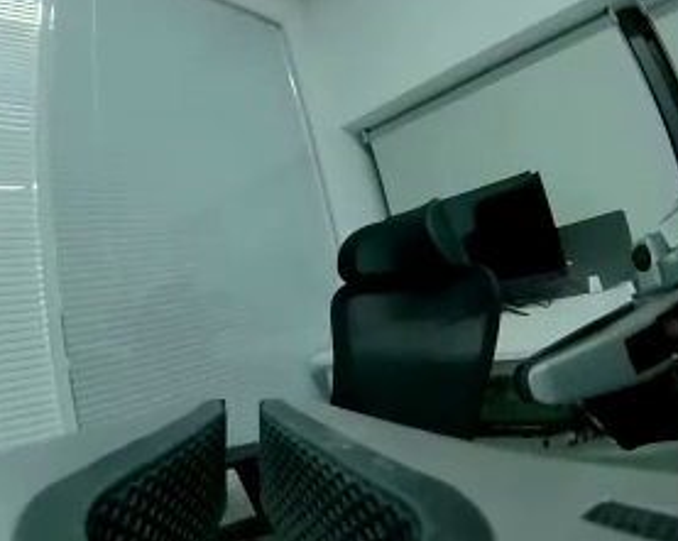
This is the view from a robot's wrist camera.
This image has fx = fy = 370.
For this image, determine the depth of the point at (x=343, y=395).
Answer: I'd estimate 0.991 m.
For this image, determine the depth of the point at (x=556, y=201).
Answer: I'd estimate 1.669 m.
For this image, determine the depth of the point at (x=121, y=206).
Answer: I'd estimate 0.991 m.
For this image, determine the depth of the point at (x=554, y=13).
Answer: I'd estimate 1.374 m.
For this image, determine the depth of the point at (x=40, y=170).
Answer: I'd estimate 0.796 m.
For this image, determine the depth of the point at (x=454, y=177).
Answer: I'd estimate 1.948 m.
